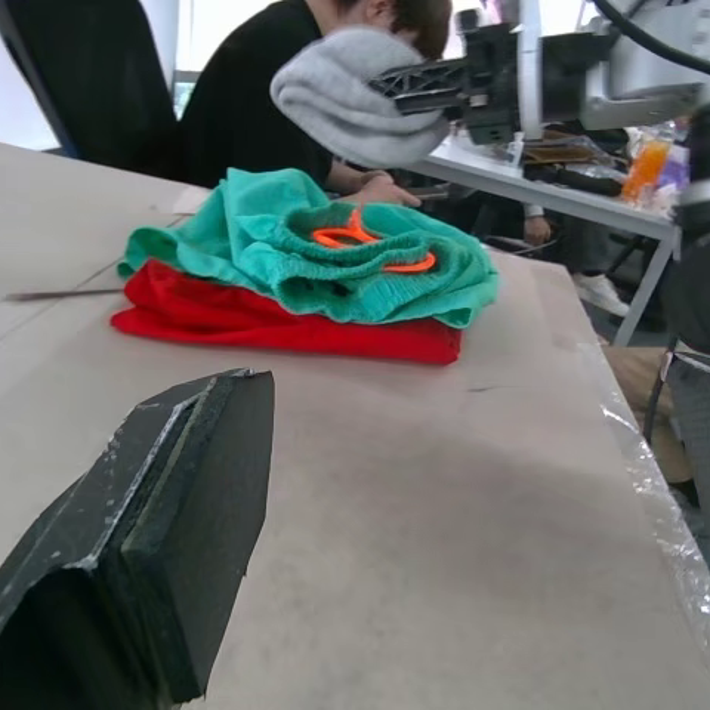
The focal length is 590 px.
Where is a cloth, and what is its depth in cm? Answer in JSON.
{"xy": [249, 240], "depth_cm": 41.9}
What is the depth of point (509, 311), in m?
0.52
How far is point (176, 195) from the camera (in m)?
0.61
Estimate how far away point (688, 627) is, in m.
0.25
